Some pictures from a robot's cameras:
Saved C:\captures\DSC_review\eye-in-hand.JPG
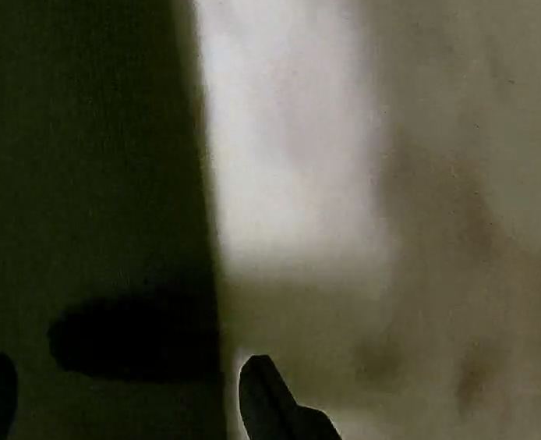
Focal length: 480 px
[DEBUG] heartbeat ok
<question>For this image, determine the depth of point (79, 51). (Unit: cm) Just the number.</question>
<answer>12.6</answer>
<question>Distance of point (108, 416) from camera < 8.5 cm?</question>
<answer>No</answer>
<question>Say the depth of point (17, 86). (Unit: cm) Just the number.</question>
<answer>12.6</answer>
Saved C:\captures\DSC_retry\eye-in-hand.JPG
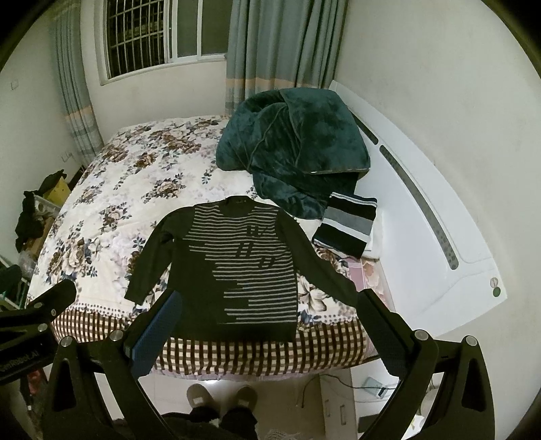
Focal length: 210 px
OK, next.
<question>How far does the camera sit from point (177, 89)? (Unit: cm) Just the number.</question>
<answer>121.4</answer>
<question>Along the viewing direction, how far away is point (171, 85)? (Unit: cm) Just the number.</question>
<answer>118.7</answer>
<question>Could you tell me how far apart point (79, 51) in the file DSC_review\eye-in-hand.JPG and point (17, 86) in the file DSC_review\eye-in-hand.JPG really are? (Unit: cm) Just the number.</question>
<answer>2.2</answer>
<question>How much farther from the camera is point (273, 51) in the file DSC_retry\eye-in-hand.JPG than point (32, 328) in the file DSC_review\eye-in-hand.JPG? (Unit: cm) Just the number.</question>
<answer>96.3</answer>
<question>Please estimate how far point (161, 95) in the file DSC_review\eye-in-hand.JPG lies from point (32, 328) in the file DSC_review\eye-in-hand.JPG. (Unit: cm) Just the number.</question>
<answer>8.1</answer>
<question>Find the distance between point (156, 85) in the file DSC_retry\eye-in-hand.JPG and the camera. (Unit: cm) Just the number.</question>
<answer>114.8</answer>
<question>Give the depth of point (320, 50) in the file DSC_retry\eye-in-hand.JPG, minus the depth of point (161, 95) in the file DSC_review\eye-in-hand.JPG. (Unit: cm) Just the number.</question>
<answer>98.0</answer>
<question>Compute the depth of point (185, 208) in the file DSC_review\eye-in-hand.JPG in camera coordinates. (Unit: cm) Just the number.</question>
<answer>13.7</answer>
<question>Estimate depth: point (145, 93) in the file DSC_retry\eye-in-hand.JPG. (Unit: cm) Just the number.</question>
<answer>116.9</answer>
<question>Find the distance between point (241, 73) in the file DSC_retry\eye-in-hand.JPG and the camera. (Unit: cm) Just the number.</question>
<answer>123.0</answer>
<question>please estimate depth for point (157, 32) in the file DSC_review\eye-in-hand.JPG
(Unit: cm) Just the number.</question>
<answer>13.1</answer>
